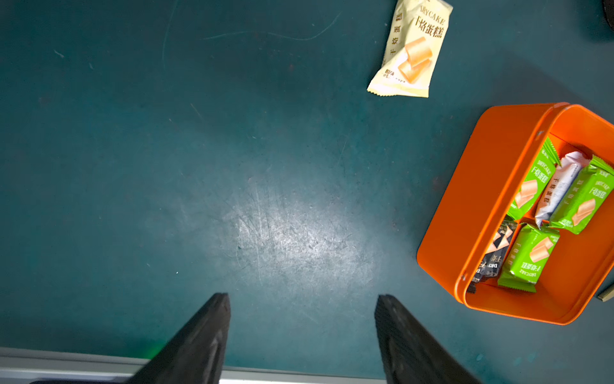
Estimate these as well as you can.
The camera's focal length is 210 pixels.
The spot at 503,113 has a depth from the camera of 7.8 inches.
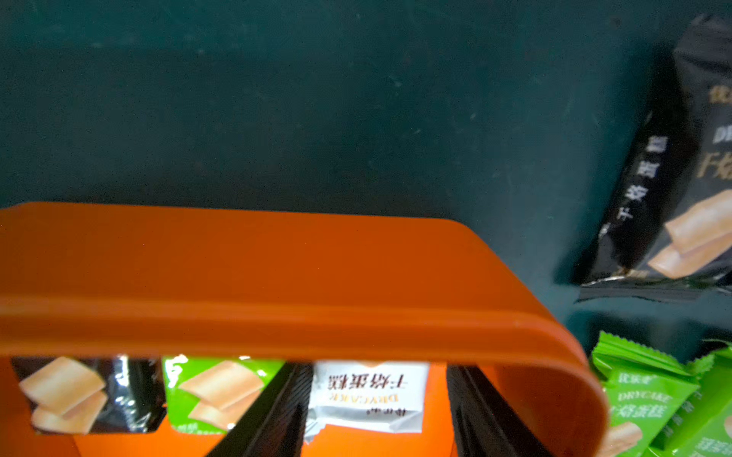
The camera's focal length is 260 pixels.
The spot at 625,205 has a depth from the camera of 3.7 inches.
